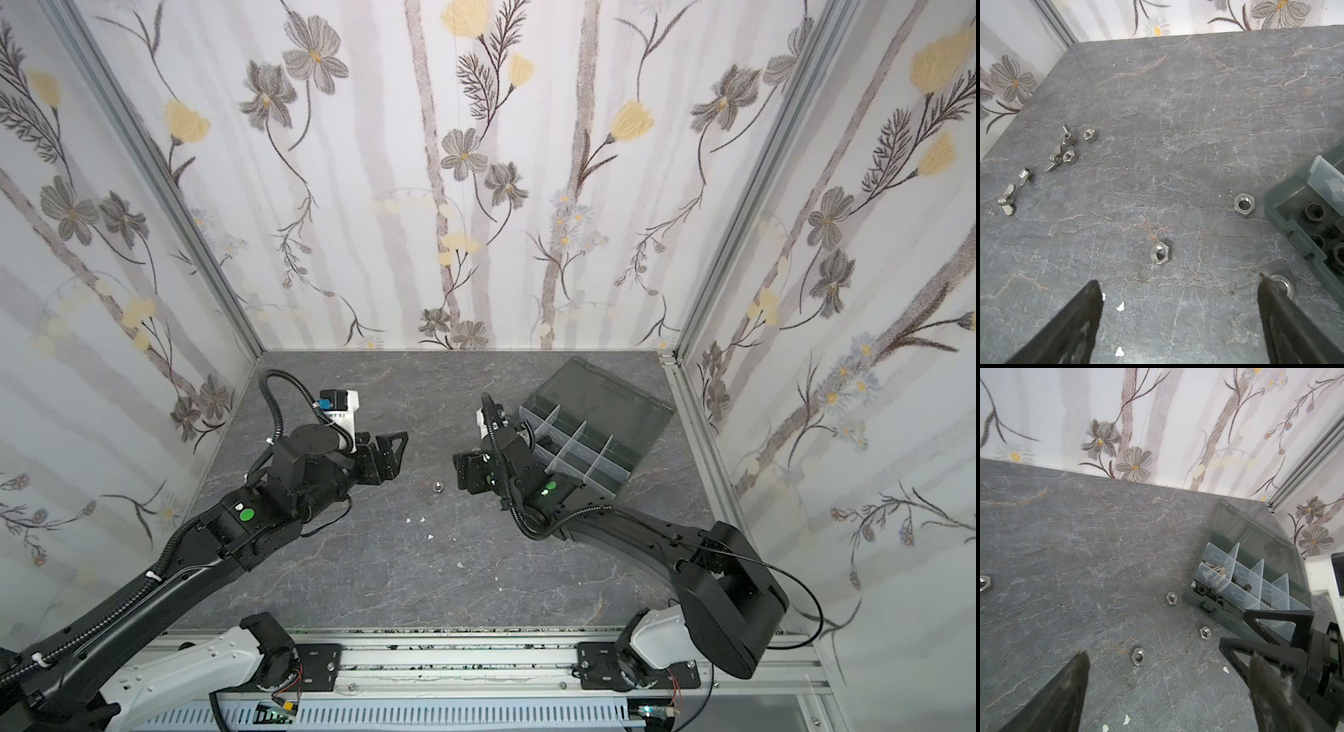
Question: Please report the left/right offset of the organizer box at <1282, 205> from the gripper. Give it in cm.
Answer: 12.6 to the right

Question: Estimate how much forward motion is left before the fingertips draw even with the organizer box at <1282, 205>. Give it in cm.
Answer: 14.1

